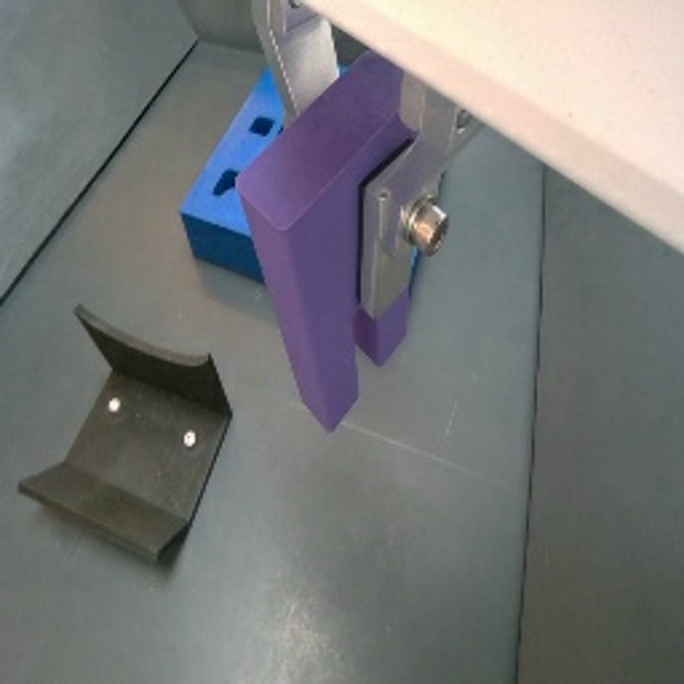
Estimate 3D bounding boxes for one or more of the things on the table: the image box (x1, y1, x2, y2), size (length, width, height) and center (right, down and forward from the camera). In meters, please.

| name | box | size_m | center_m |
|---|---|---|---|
| black plastic bracket | [19, 307, 232, 561] | [0.119, 0.104, 0.061] | [-0.166, 0.059, 0.321] |

